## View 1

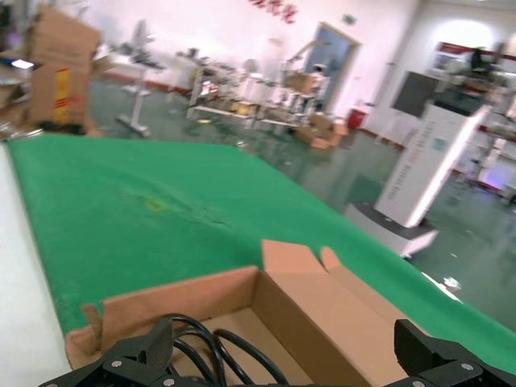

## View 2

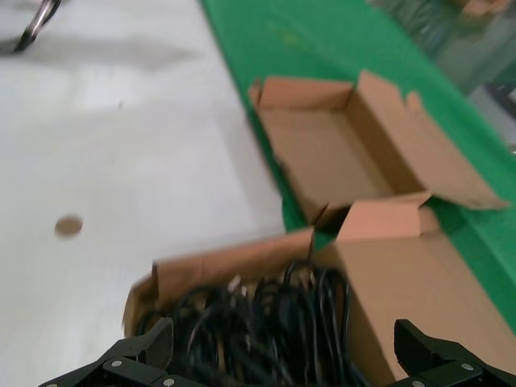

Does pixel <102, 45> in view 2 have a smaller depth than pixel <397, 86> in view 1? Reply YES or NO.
YES.

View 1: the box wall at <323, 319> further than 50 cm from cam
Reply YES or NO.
NO.

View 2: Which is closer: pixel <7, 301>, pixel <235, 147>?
Pixel <7, 301>.

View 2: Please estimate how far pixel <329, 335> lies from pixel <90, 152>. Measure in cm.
36 cm.

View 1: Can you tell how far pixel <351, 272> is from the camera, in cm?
53 cm.

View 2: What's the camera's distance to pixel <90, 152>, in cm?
40 cm.

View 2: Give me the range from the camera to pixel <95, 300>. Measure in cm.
31 cm.

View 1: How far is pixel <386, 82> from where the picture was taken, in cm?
627 cm.

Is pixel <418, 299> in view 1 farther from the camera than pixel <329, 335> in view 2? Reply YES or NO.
YES.

